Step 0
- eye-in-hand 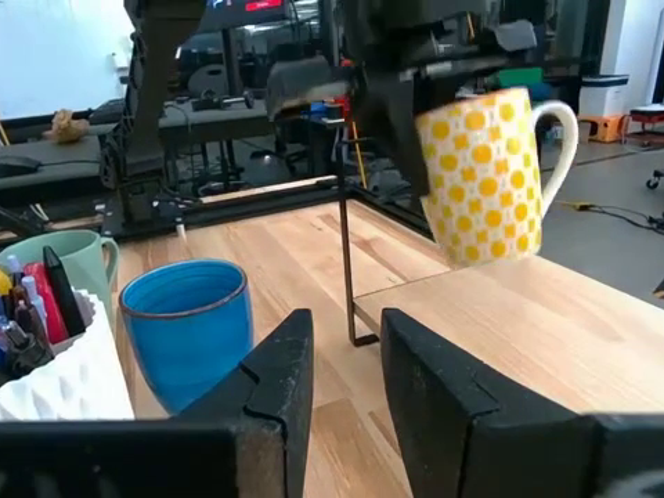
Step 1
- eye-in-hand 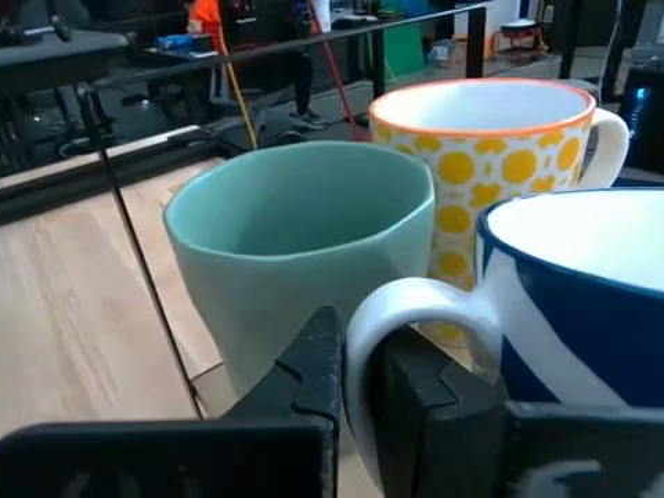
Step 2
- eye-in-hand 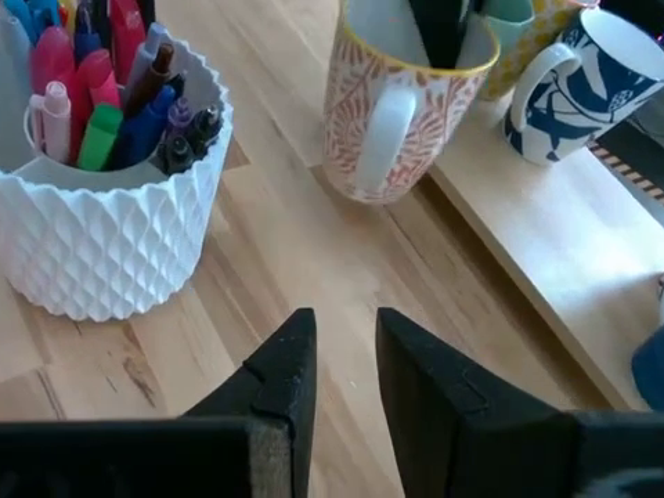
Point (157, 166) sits 8 in from the camera.
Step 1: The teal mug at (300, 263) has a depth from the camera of 4 in.
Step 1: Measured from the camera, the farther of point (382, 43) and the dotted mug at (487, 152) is point (382, 43).
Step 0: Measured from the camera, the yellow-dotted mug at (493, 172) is 11 in away.
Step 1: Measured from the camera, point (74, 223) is 19 in away.
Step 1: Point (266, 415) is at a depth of 2 in.
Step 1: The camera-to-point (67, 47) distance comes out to 27 in.
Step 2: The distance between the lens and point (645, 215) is 17 in.
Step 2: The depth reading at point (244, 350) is 11 in.
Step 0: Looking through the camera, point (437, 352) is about 3 in away.
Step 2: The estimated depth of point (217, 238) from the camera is 12 in.
